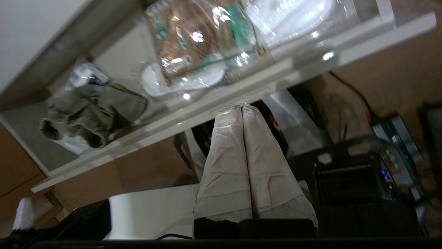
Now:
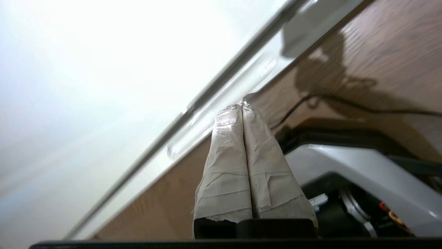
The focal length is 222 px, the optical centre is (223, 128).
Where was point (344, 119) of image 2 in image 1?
hidden
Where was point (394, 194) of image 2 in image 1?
[285, 106]
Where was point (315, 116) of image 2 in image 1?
hidden
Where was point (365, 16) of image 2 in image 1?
out of view
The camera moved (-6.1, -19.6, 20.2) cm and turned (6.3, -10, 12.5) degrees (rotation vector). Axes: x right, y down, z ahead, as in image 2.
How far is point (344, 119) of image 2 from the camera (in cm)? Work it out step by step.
Match in image 1: hidden, so can't triangulate
Depth by eye ≈ 69.1 cm
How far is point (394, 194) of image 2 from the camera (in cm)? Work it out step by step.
Match in image 1: (285, 106)
Lens distortion: small
With the camera's turn undone = (285, 106) rotated by (-6.3, 10, -12.5) degrees = (324, 112)
Parallax in y = 112 − 194 = -82 px
Pixels from centre = 112 − 128 = -16 px
Depth = (focal length × move down − pixels from centre × move ahead) / parallax = (222 × (-19.6) − (-16) × 20.2) / (-82) = (-4351.2 − (-323.2)) / (-82) = -4028 / (-82) = 49.1 cm
